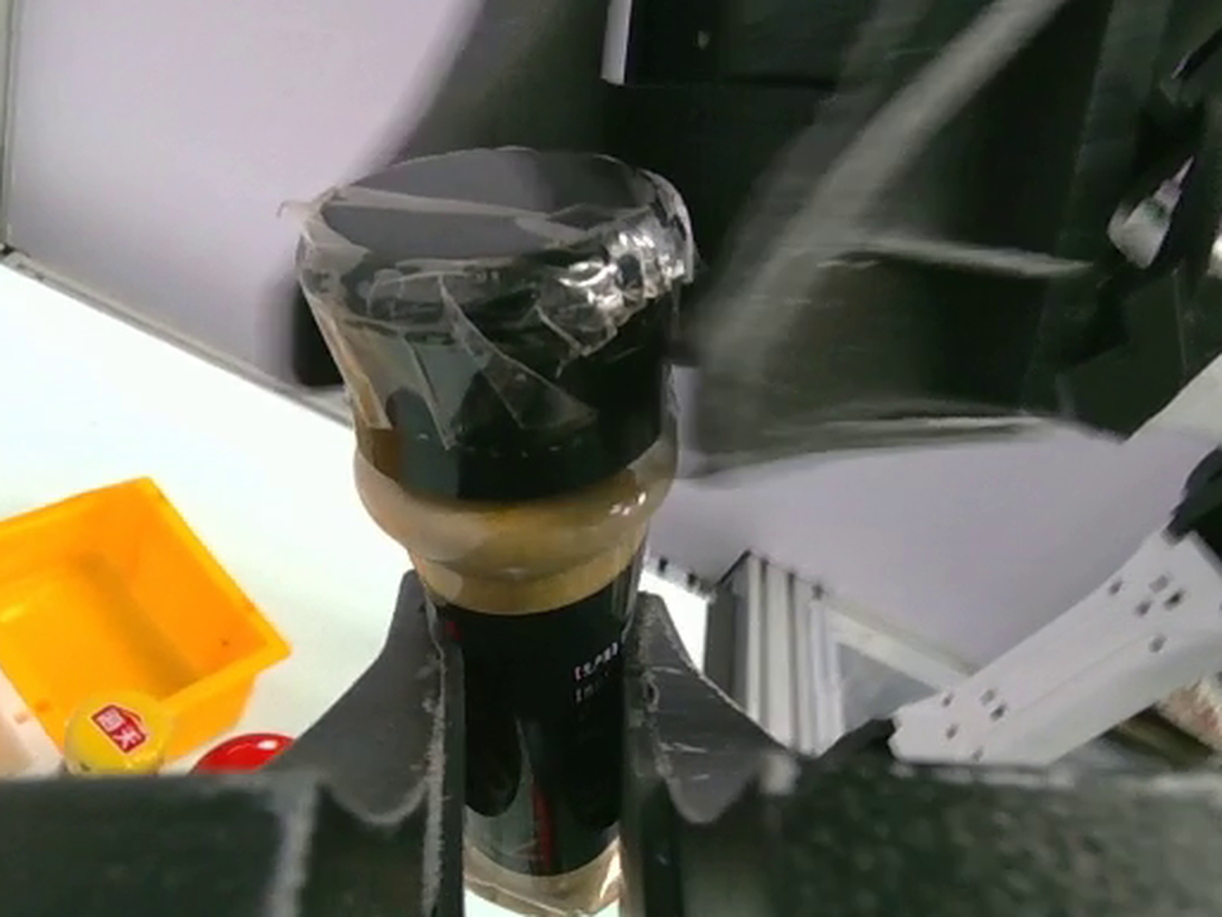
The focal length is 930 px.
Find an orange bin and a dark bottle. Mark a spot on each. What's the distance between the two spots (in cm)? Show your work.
Orange bin: at (91, 594), depth: about 55.3 cm
Dark bottle: at (494, 291), depth: about 9.1 cm
Gap in the image plane: about 28.9 cm
Depth gap = 55.3 - 9.1 = 46.2 cm
Total distance = sqrt(gap in the image plane^2 + depth gap^2) = sqrt(28.9^2 + 46.2^2) = 54.5 cm
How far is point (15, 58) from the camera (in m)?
0.705
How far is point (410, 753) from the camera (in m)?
0.088
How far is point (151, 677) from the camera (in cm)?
53.2
